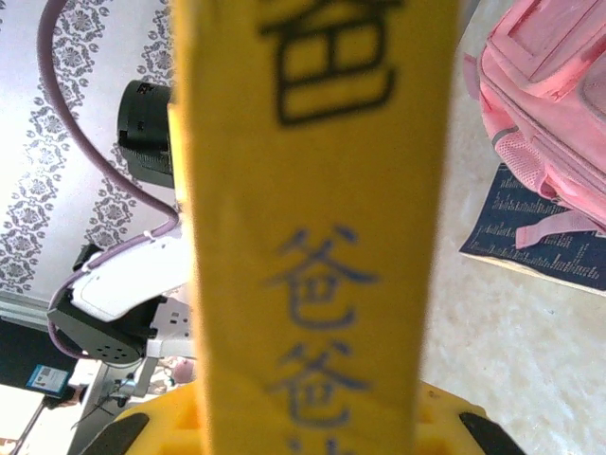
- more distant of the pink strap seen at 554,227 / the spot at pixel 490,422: pink strap seen at 554,227
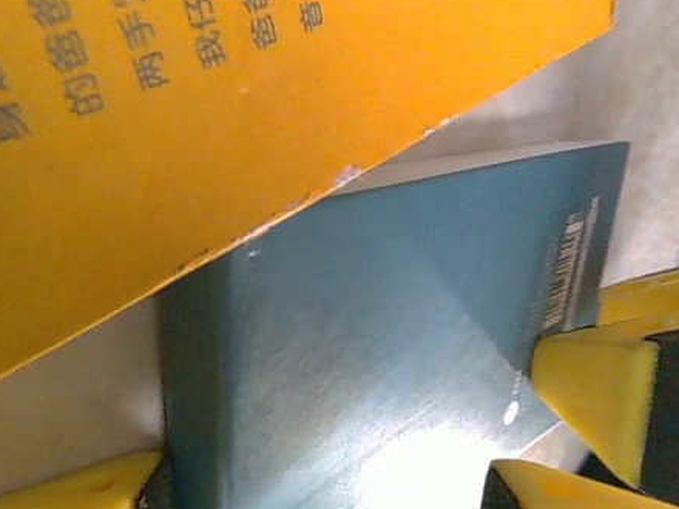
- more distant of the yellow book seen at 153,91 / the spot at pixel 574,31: spot at pixel 574,31
